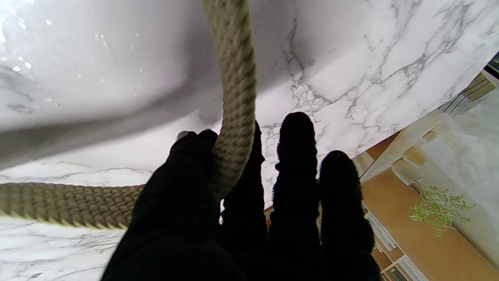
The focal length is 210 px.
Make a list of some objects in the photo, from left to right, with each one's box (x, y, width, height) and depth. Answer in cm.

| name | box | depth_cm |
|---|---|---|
| wooden bookshelf | [363, 169, 136, 112] | 52.6 |
| beige chair | [391, 159, 32, 26] | 66.9 |
| beige chair | [403, 147, 24, 20] | 68.7 |
| green plant | [409, 185, 66, 52] | 59.7 |

